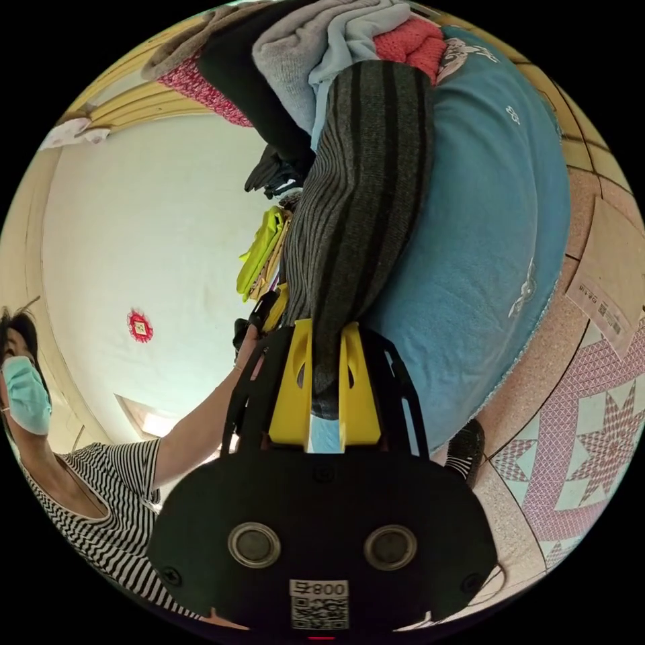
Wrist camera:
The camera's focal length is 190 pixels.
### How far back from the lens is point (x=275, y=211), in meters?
0.726 meters

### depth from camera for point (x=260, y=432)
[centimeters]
5.9 centimeters

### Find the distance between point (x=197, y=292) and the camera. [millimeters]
1075 millimeters

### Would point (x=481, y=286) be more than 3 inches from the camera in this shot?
Yes

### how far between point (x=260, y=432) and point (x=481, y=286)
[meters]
0.183 meters

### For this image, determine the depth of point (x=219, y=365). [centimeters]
142.8 centimeters

